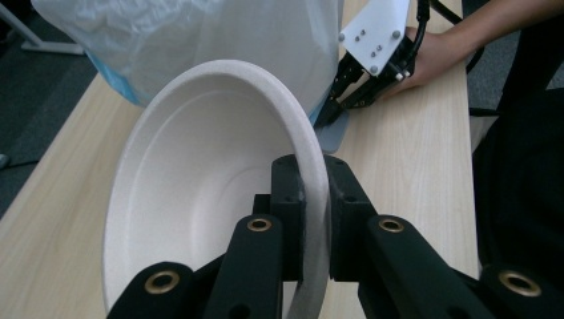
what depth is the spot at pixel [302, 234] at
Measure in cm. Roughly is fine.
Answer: Looks like 8 cm.
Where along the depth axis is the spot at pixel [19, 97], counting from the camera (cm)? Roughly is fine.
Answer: 155 cm, roughly.
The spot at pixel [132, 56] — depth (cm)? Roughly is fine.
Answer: The depth is 19 cm.
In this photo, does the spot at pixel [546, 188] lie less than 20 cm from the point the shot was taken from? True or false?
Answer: False.
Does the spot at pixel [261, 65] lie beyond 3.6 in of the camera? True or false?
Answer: True.
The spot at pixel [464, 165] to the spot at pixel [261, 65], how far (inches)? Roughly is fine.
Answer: About 11 in.
